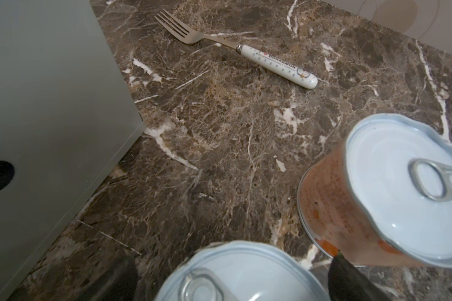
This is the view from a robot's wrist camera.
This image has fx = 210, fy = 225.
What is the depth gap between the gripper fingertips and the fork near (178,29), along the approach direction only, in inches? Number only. 7.7
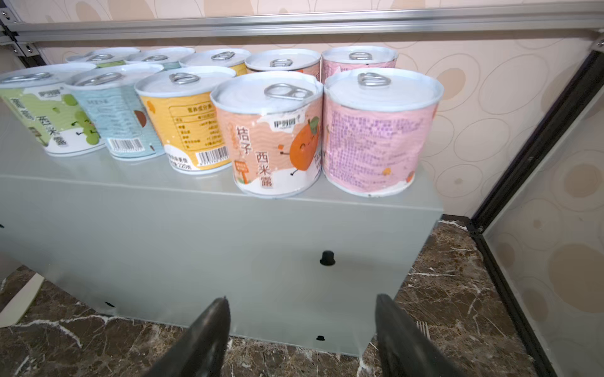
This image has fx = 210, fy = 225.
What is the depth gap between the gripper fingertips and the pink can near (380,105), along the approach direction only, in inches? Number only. 2.3
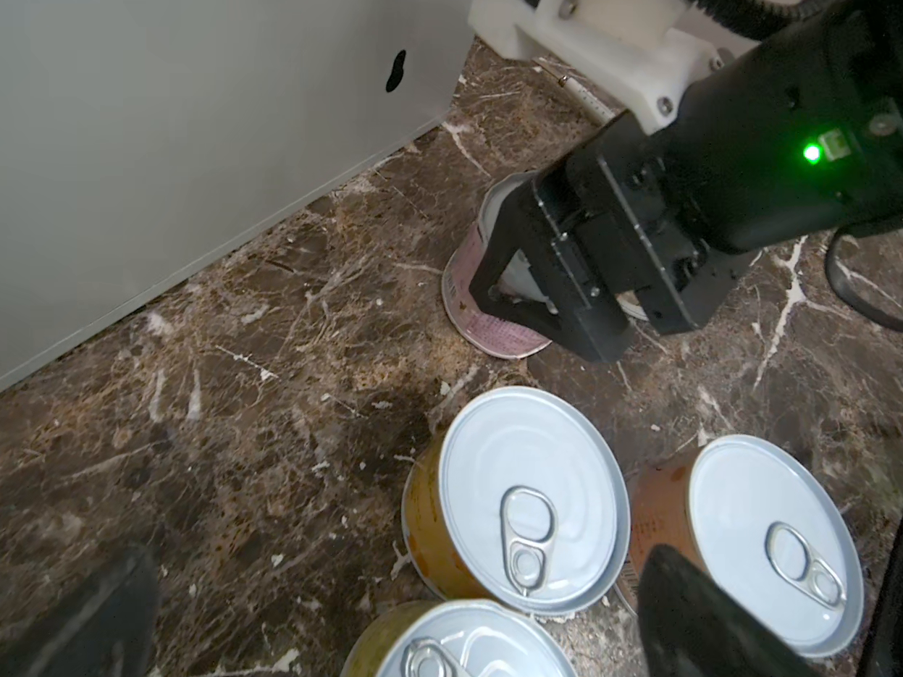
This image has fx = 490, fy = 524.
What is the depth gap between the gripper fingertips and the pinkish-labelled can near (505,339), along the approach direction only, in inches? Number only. 6.3
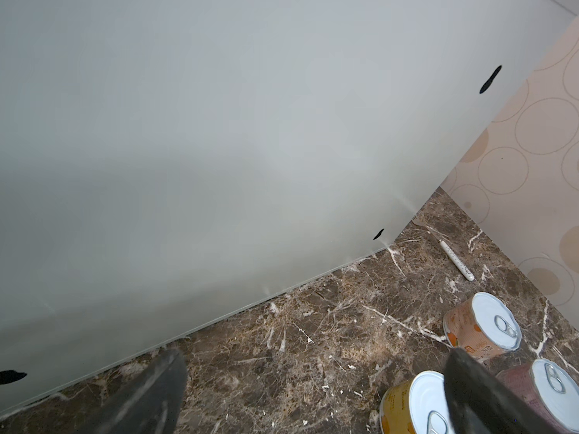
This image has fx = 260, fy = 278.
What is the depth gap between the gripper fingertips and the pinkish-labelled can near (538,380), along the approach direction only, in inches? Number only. 5.4
